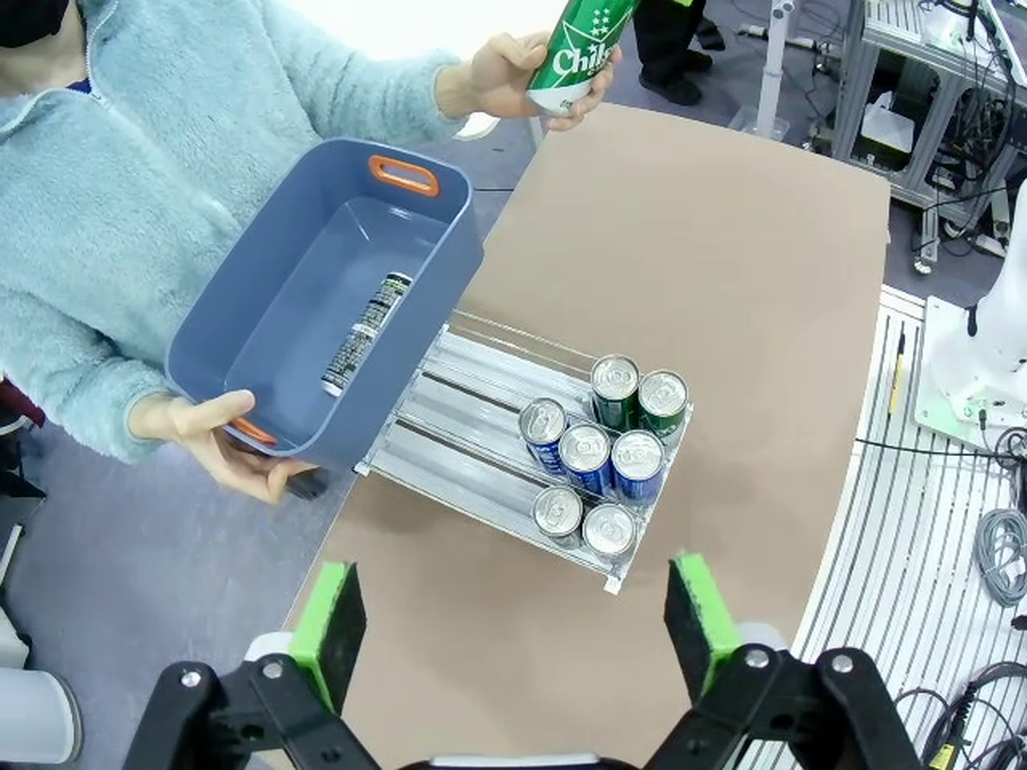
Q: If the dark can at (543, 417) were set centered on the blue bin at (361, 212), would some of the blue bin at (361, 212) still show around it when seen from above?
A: Yes.
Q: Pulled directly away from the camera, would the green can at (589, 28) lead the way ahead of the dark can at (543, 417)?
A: No.
